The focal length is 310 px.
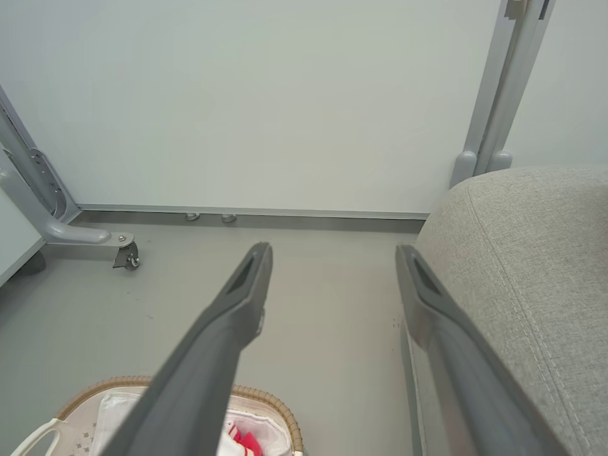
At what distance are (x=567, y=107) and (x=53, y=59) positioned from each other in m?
0.957

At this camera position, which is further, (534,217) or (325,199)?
(325,199)

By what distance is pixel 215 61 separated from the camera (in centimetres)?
57.8

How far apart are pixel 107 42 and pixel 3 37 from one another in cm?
22.2

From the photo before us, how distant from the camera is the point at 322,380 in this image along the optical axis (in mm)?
529

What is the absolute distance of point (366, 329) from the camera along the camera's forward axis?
1.950 feet

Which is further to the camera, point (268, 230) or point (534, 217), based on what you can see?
point (268, 230)

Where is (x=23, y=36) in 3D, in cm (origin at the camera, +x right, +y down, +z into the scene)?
(-53.7, -36.6, 59.1)

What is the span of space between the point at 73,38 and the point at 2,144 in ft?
1.005

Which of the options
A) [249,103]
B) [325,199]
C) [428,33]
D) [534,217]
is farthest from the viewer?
[325,199]

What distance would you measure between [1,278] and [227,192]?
503 millimetres

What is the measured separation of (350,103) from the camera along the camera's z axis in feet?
1.949

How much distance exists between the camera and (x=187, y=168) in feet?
2.449

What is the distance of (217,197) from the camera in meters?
0.792

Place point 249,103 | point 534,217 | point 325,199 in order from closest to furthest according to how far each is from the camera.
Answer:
point 534,217
point 249,103
point 325,199

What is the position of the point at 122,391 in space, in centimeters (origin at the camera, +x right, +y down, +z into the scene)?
(-23.0, 20.7, 40.4)

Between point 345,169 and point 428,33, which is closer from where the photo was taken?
point 428,33

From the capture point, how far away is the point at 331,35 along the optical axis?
0.519 metres

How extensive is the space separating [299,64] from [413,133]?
25.9 centimetres

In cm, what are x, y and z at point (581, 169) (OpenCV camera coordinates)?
(32.1, -6.8, 33.4)

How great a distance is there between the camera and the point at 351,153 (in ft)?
2.186

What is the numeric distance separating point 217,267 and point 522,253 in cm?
63.3

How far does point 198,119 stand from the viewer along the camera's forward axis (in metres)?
0.661
